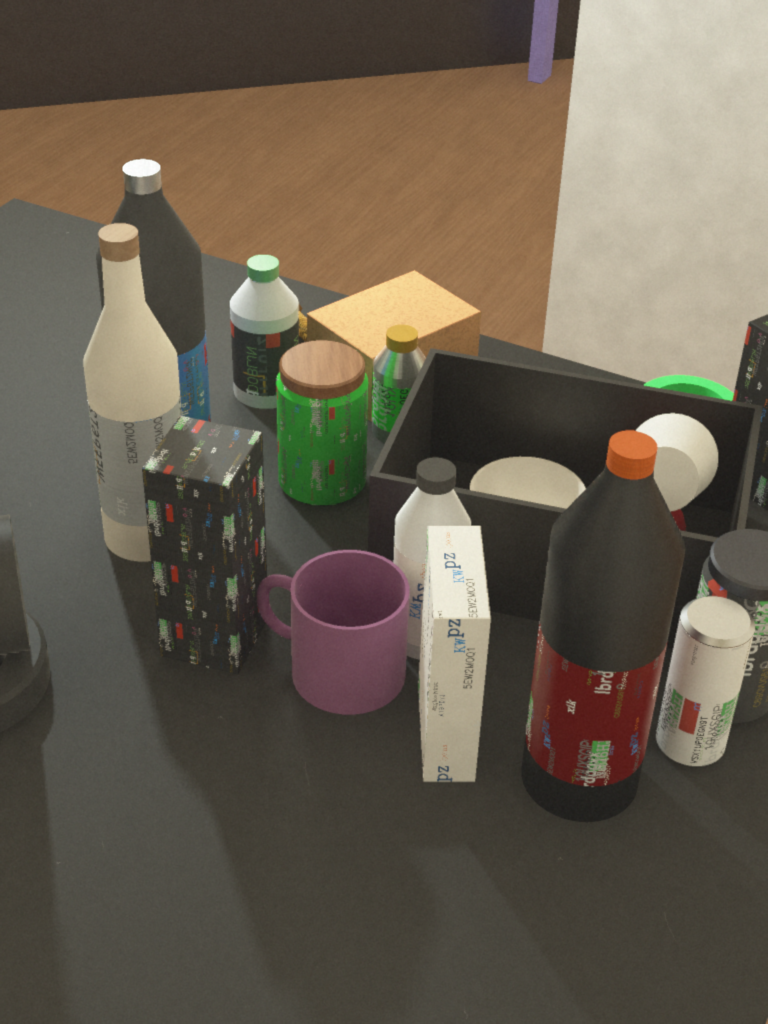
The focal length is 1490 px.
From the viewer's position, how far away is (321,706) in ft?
3.829

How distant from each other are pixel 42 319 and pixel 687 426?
735 millimetres

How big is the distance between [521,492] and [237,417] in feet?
0.988

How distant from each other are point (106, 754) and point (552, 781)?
1.104 feet

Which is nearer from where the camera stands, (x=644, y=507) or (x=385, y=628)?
(x=644, y=507)

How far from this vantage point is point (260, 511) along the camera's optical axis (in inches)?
45.81

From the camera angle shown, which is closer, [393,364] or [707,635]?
[707,635]

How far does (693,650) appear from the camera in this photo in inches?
41.76

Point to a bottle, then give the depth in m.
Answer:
[394, 377], 1.394 m

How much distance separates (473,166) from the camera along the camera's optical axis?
13.108 ft

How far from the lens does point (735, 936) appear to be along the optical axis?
3.330 feet

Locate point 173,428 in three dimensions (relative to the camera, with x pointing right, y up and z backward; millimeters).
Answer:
(-160, 63, -1127)

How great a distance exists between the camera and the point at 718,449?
4.372 feet

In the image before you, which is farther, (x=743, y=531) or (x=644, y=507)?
(x=743, y=531)

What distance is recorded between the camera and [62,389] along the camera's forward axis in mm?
1502

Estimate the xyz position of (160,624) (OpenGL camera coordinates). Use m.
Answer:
(-0.178, -0.090, -1.186)

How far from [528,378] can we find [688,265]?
4.086 ft

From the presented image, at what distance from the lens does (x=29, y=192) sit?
12.515 ft
